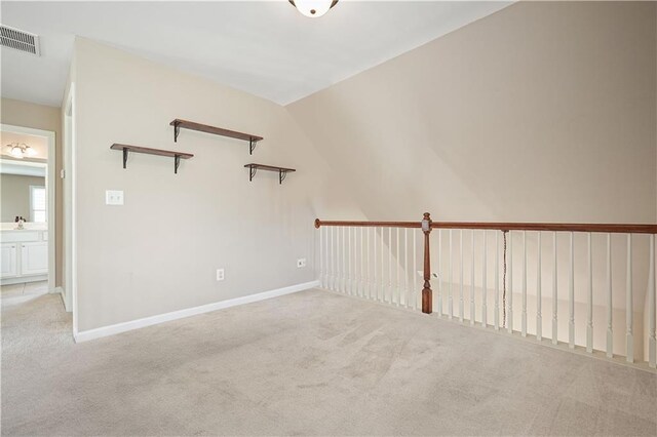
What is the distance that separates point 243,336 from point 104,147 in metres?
1.98

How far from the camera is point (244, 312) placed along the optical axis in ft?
10.6

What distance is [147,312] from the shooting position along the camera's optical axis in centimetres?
284

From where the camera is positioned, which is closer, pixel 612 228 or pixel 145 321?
pixel 612 228

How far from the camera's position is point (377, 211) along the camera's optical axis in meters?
4.80

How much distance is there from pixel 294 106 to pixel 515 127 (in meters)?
2.52

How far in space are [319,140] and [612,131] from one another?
3.01 metres

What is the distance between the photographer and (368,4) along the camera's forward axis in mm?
2102

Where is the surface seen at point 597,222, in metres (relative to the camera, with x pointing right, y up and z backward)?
(2.48, -0.03, -2.85)

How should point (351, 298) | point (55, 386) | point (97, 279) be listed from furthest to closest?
1. point (351, 298)
2. point (97, 279)
3. point (55, 386)

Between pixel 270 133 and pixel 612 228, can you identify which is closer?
pixel 612 228

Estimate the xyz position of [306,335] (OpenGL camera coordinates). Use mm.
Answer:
(-184, -980, -2582)

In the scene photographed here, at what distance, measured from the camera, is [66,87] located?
11.1ft

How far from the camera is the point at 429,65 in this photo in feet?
8.87

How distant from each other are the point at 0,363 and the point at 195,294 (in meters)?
1.38

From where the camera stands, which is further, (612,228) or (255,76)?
(255,76)

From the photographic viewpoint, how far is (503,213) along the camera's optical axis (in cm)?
345

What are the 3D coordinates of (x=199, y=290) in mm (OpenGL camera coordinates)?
(-1325, -745, -3188)

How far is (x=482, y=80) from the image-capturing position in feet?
8.47

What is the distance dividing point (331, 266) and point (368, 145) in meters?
1.68

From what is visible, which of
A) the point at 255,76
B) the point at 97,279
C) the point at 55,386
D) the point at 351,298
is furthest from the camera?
the point at 351,298

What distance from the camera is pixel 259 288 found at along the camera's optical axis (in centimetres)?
372

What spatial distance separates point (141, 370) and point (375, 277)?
2448 mm
